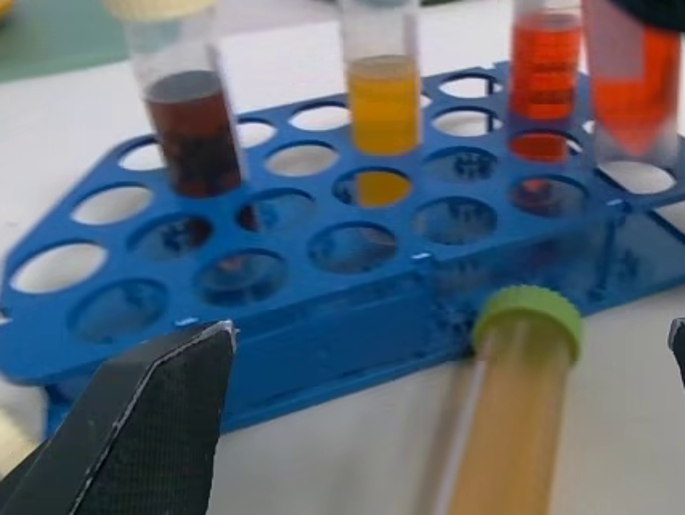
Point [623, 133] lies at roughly 20.3 centimetres from the camera.
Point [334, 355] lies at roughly 19.9 centimetres from the camera.
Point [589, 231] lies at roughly 23.2 centimetres from the camera.
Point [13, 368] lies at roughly 17.4 centimetres from the camera.
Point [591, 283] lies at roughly 22.6 centimetres from the camera.
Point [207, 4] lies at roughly 20.1 centimetres from the camera.
